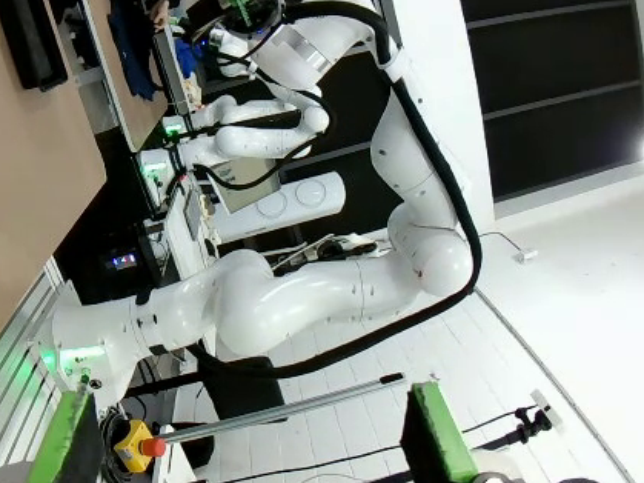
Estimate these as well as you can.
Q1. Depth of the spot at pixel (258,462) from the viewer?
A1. 3.35 metres

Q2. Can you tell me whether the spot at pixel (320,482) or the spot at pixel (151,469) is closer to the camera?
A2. the spot at pixel (151,469)

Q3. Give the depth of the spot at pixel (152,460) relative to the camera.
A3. 1.06 metres

